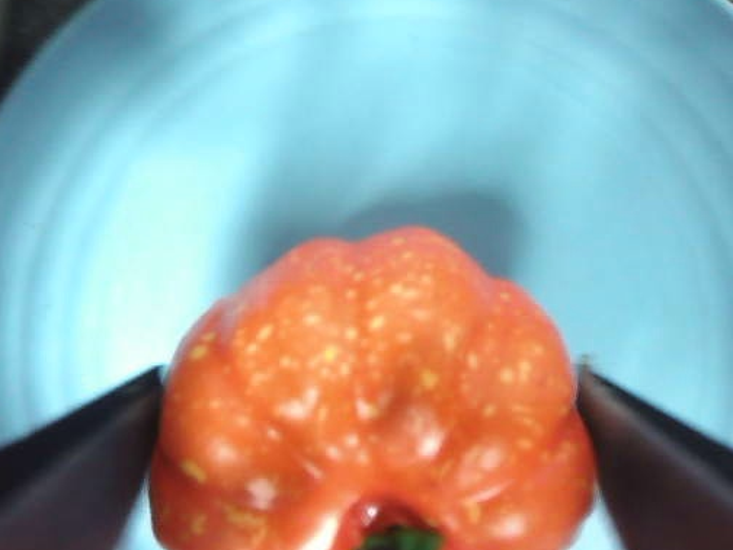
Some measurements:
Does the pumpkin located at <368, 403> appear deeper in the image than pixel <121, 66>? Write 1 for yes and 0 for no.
0
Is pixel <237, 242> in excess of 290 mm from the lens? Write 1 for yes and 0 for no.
0
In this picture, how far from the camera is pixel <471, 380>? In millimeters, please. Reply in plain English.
From the viewpoint of this photo, pixel <471, 380> is 106 mm away.
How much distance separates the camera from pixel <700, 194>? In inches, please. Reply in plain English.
Relative to the camera, pixel <700, 194> sits at a depth of 6.0 in.
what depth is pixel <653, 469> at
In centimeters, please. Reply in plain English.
The distance from the camera to pixel <653, 469> is 10.2 cm.
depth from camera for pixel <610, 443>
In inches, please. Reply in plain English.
Pixel <610, 443> is at a depth of 4.5 in.
